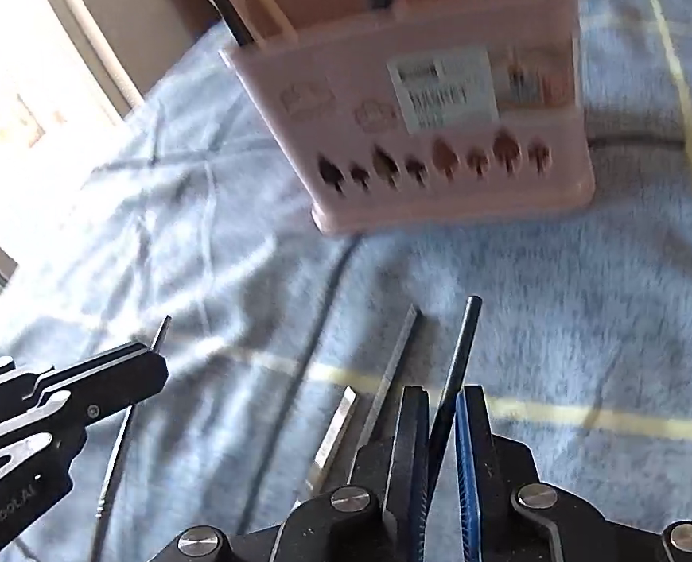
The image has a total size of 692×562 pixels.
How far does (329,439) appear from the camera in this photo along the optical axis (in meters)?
0.186

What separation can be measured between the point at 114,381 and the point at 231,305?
9.1cm

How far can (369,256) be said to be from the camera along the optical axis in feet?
0.769

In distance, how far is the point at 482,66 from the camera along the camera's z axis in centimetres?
16.6

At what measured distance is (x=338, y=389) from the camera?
0.199 meters

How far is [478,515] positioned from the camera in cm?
7.2

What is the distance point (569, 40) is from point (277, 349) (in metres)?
0.178

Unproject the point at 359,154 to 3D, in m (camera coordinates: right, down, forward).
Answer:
(0.005, -0.057, 0.218)

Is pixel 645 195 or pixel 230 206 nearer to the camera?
pixel 645 195

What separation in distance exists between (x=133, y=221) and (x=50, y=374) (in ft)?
0.685

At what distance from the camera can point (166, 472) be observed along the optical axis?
0.207 m

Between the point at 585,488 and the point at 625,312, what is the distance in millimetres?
71

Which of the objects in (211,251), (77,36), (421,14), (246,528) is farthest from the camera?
(77,36)

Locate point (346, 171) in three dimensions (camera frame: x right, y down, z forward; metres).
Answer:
(-0.001, -0.052, 0.229)

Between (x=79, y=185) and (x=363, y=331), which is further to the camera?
(x=79, y=185)

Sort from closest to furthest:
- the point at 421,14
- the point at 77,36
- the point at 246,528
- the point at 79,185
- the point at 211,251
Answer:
the point at 421,14, the point at 246,528, the point at 211,251, the point at 79,185, the point at 77,36

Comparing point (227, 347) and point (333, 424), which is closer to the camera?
point (333, 424)

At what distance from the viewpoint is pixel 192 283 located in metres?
0.275

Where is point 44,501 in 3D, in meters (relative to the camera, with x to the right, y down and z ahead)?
(-0.090, 0.062, 0.112)

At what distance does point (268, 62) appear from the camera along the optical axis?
0.602ft

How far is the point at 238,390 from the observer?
218 mm

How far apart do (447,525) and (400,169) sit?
5.98 inches

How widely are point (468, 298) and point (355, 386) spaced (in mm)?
59
